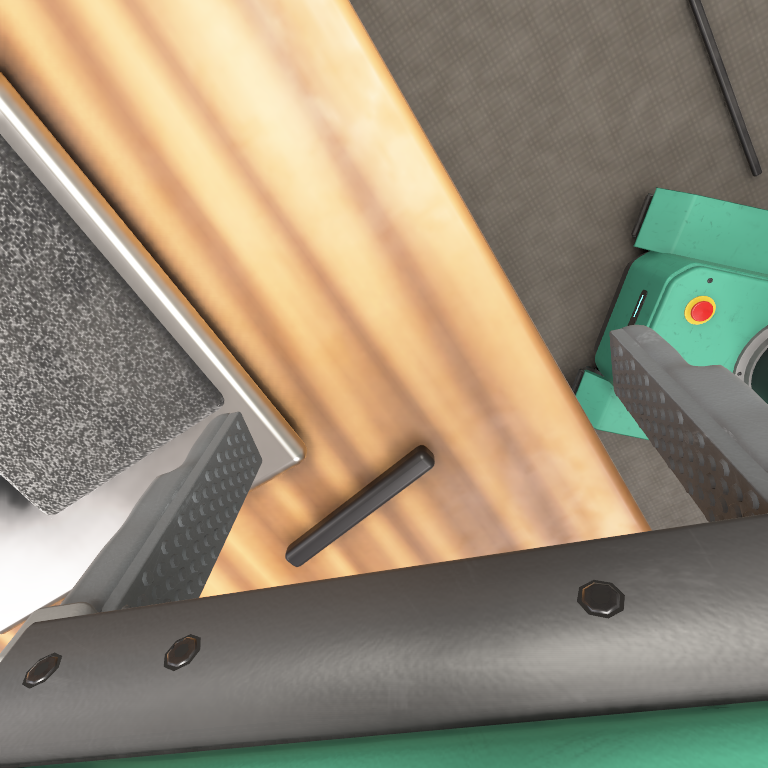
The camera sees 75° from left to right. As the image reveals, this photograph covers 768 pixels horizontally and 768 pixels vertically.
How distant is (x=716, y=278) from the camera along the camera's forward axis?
795 mm

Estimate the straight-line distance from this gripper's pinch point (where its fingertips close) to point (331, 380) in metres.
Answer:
0.18

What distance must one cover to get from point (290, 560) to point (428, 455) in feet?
0.44

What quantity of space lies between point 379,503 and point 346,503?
0.03 metres

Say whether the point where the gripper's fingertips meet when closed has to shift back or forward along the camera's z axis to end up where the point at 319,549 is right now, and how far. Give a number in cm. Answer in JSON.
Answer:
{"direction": "forward", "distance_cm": 21.5}

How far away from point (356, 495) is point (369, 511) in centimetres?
1.5

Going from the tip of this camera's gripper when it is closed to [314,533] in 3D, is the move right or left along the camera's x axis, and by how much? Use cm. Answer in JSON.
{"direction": "left", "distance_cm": 6.1}

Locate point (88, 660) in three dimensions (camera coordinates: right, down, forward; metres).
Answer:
(-0.039, 0.036, 0.066)

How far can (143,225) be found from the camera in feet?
0.97

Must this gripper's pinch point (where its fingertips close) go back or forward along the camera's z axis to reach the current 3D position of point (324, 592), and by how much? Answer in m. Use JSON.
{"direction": "back", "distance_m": 0.087}

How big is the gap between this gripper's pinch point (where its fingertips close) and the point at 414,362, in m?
0.17

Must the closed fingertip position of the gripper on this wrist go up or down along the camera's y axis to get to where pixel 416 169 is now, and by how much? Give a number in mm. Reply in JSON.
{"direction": "up", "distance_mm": 124}

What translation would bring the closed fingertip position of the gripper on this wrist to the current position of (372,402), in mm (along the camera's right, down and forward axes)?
(-19, 7, 183)

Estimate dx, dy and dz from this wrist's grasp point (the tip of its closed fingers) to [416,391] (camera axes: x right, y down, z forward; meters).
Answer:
(0.010, 0.000, 0.179)

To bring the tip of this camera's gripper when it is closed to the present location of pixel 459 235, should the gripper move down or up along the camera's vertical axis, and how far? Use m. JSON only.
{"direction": "up", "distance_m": 0.091}

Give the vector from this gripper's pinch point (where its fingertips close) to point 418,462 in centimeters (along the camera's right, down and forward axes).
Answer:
(1.2, 4.7, 18.2)

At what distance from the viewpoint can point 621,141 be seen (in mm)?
936

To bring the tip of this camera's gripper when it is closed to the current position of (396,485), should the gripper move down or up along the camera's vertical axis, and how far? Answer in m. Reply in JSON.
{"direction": "down", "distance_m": 0.064}

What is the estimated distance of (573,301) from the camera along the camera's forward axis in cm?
105.8

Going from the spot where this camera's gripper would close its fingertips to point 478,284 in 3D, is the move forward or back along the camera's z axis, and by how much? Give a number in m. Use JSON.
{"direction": "forward", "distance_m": 0.149}
